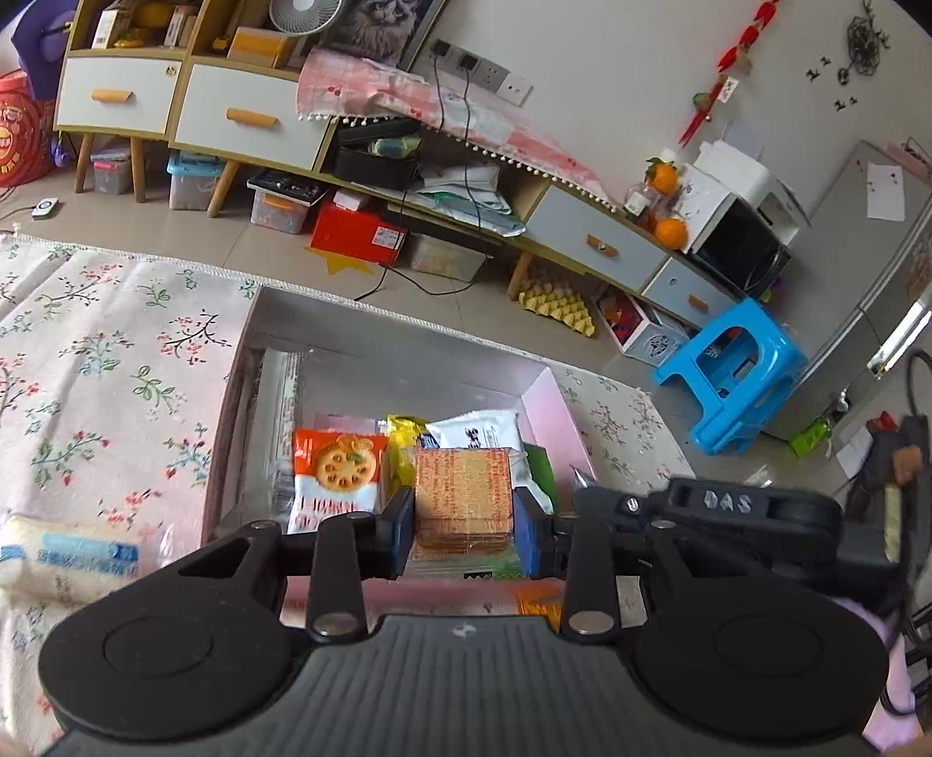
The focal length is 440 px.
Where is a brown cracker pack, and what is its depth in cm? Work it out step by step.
Position in the image: (462, 495)
Opposite edges: (463, 448), (463, 552)
Apparent size = 552 - 448 = 104 px
Real size ≈ 3.6 cm
Distance = focal length · real size / apparent size = 440 · 3.6 / 104 = 15.2 cm
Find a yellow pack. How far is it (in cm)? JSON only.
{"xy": [402, 448], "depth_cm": 26.2}
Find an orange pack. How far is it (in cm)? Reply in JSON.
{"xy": [538, 602], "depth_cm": 24.8}
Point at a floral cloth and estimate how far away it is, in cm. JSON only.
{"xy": [105, 361], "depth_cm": 21.0}
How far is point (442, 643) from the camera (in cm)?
5.6
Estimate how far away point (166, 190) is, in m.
0.850
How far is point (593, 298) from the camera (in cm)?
157.2
